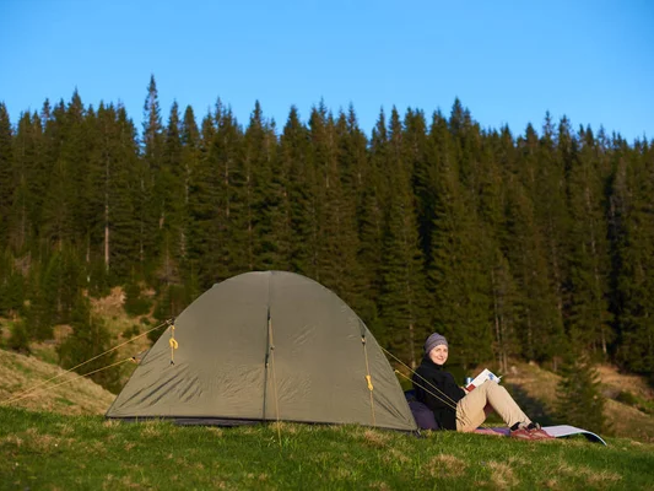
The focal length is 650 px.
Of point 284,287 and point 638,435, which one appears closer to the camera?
point 284,287

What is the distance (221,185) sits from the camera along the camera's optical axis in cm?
7097

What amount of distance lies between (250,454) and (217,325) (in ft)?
12.8

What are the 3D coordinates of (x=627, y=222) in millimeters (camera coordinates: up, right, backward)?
(2685, 35564, -77431)

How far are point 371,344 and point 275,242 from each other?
5196 centimetres

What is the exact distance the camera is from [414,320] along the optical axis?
5901cm

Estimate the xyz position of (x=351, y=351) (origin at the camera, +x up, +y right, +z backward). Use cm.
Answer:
(-184, 43, -1133)

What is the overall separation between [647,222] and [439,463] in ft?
249

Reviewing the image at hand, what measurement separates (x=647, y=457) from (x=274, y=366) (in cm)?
593

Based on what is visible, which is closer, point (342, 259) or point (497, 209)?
point (342, 259)

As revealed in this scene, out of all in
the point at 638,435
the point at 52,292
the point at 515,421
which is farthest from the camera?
the point at 52,292

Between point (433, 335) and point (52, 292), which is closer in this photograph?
point (433, 335)

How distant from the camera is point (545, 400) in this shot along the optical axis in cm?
5506

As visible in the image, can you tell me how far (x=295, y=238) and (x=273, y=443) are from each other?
185ft

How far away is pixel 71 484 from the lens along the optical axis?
655 centimetres

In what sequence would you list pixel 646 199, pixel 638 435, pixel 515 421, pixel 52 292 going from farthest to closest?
pixel 646 199 > pixel 52 292 > pixel 638 435 > pixel 515 421

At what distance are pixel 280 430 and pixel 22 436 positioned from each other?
345cm

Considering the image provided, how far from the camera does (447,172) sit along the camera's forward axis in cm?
7105

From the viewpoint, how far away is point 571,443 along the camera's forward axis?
33.8 ft

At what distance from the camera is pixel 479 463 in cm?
792

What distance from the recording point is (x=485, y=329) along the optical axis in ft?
197

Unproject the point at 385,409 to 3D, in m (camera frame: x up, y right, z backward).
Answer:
(-2.70, 0.97, -10.77)

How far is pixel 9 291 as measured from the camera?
55583 millimetres
